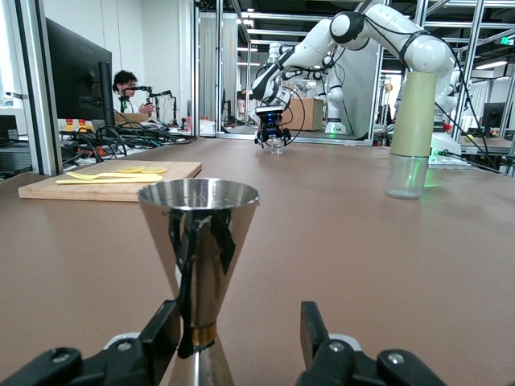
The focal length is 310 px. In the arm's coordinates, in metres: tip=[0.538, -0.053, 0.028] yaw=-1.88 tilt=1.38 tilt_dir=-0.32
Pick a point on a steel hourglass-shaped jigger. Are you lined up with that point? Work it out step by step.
Steel hourglass-shaped jigger: at (199, 233)
Going straight down, the gripper lands at: (240, 376)
Gap right in the picture ≈ -0.010 m
Gap up in the picture ≈ -0.050 m (measured in the arm's xy plane; from this camera angle, the point appears above the landing spot)
Picture right, in the arm's axes = (cos(yaw), sin(yaw)) = (cos(-1.88), sin(-1.88)) = (-0.304, -0.953)
Picture up, in the arm's axes = (-sin(yaw), cos(yaw)) = (0.953, -0.304)
Move = gap right × picture right + gap up × picture up = -0.010 × (-0.304, -0.953) + (-0.050) × (0.953, -0.304) = (-0.045, 0.025) m
Target = tip + move = (0.538, -0.053) + (-0.045, 0.025) = (0.493, -0.028) m
Length of the move = √((-0.045)² + 0.025²) = 0.051 m
Lined up (within 0.02 m)? 0.051 ≥ 0.02, so no
